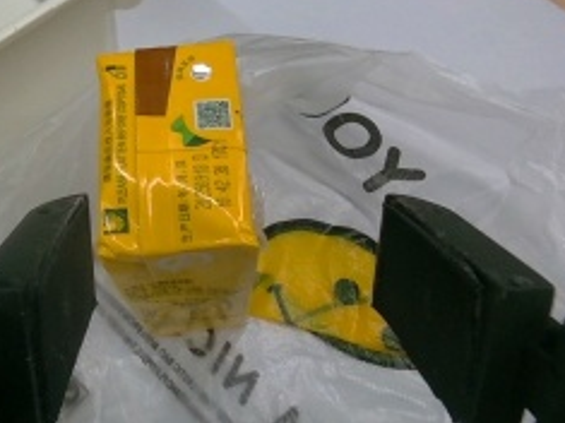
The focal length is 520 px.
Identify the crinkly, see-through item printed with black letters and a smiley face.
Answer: a plastic bag
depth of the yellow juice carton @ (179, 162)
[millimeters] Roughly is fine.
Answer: approximately 133 millimetres
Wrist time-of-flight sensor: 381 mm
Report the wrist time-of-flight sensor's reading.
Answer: 381 mm
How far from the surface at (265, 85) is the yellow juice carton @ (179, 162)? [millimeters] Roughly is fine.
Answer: approximately 63 millimetres
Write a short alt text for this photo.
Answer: A yellow carton sits on a clear plastic bag with a smiley face, between two black gripper jaws.
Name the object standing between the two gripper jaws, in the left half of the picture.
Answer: a yellow drink carton
